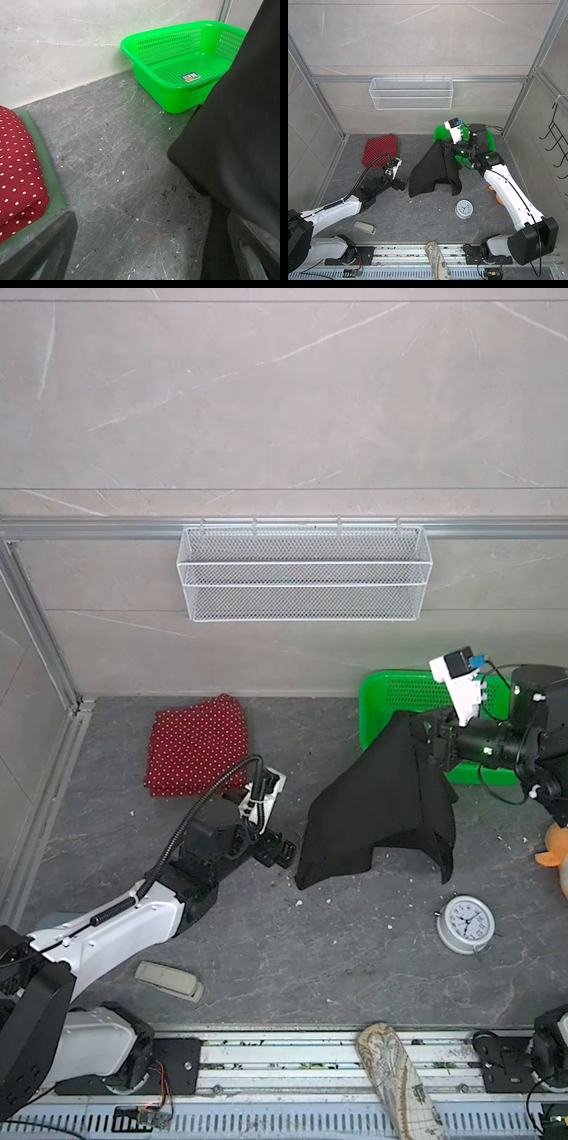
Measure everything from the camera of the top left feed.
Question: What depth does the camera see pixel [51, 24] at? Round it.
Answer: 0.36 meters

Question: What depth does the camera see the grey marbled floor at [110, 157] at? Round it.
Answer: 0.31 meters

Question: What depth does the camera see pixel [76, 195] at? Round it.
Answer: 0.27 meters

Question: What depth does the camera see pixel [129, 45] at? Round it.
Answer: 0.41 meters

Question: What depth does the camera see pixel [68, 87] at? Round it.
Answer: 0.46 meters

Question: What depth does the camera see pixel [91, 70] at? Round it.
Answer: 0.47 meters

